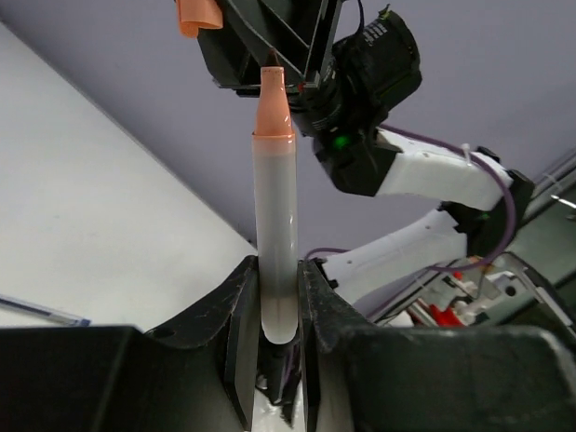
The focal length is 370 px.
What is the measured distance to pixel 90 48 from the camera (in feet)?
2.370

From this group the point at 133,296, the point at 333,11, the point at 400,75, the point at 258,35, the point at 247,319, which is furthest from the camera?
the point at 133,296

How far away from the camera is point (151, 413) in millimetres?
42

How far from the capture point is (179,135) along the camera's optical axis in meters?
0.762

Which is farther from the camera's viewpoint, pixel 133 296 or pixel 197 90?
pixel 197 90

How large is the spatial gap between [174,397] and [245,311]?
4.3 centimetres

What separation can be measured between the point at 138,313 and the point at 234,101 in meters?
0.462

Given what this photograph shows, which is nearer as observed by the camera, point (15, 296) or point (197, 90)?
point (15, 296)

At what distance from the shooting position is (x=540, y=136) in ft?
2.334

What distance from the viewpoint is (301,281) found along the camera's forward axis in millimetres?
113

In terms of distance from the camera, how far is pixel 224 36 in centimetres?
20.8

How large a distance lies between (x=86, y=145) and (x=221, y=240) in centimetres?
27.2

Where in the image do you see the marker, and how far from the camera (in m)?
(275, 229), 0.119 m

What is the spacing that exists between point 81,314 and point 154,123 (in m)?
0.489

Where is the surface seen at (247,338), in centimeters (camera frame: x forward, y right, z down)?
(9.2, -1.0, 3.1)

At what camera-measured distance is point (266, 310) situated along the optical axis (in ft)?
0.417

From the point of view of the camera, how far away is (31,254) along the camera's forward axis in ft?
1.235

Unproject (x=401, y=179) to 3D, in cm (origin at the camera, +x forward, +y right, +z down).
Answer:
(37.6, 11.8, -3.8)
